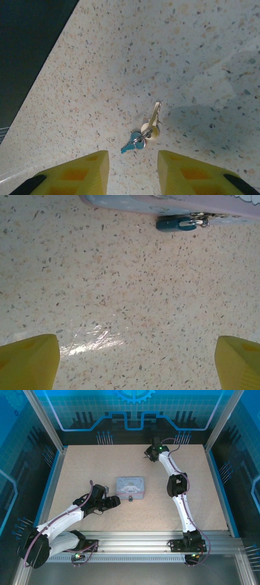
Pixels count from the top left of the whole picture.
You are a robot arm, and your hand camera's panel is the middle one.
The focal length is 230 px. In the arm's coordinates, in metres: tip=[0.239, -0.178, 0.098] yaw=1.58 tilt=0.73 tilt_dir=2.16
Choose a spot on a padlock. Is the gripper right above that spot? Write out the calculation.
Padlock: at (178, 224)
Where the gripper would land: (64, 300)
Offset right in the picture ~ 0.085 m
Offset up in the picture ~ 0.055 m
Picture right, in the arm's axes = (cos(yaw), sin(yaw)) = (cos(1.58), sin(1.58)) = (-0.009, 1.000)
Picture up, in the arm's axes = (-sin(yaw), cos(yaw)) = (-1.000, -0.009)
Move = offset right * picture right + offset up * picture up = 0.085 * (-0.009, 1.000) + 0.055 * (-1.000, -0.009) = (-0.056, 0.085) m
New position = tip + move = (0.239, -0.178) + (-0.056, 0.085) = (0.183, -0.093) m
Distance to move = sqrt((-0.056)**2 + 0.085**2) = 0.102 m
Lined up (within 0.02 m)? 0.102 >= 0.02, so no
